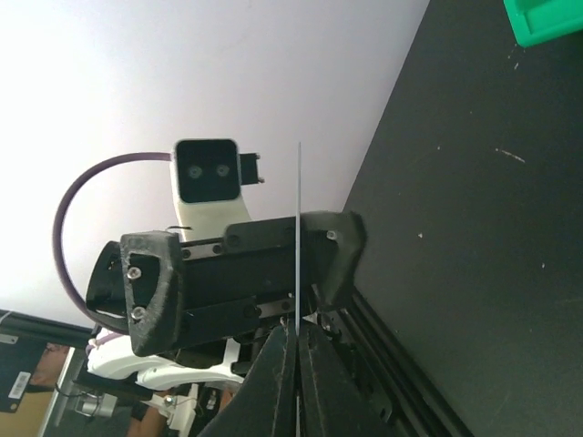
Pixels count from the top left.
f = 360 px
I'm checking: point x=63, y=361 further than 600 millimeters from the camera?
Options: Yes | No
Yes
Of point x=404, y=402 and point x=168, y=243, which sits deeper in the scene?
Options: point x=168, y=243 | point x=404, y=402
point x=404, y=402
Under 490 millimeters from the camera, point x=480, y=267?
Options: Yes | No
Yes
